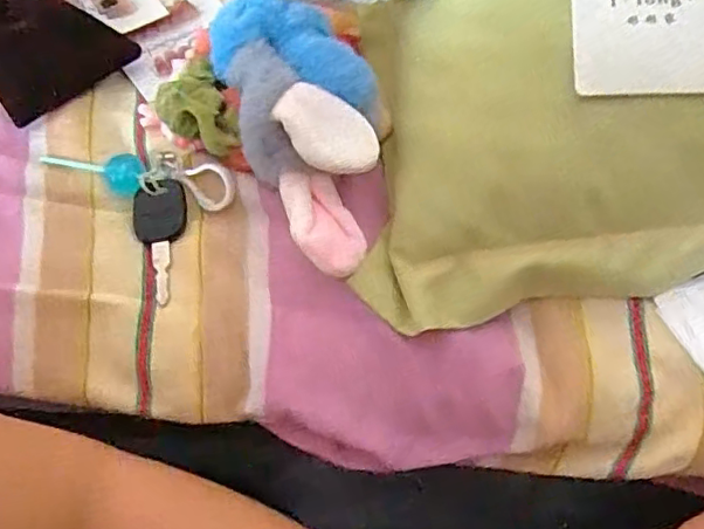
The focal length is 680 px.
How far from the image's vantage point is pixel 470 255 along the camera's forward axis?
1.016ft

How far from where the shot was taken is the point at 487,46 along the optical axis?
0.32m

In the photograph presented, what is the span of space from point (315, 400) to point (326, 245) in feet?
0.23

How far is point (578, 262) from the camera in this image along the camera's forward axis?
0.31m

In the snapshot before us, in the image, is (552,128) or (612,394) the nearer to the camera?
(552,128)

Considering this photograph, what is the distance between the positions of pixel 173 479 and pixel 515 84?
0.754 ft

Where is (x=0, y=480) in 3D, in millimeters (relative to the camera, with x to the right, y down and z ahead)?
(-133, 81, 261)

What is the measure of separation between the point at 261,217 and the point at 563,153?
13.8cm

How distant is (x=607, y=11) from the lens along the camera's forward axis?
0.30 metres

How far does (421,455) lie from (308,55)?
0.639 feet

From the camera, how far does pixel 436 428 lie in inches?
12.82

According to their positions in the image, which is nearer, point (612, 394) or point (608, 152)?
point (608, 152)

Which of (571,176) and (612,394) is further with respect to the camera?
(612,394)

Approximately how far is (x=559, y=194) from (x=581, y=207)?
0.01 m

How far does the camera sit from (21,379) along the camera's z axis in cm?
31.3

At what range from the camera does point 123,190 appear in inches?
12.88

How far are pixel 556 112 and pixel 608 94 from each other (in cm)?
2.2

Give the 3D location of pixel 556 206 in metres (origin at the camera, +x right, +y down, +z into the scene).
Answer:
(0.089, -0.026, 0.299)

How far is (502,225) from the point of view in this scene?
0.30 meters

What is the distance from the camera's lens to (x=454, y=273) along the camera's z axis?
31.0 centimetres

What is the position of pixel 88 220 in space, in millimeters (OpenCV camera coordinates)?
(-128, -22, 326)
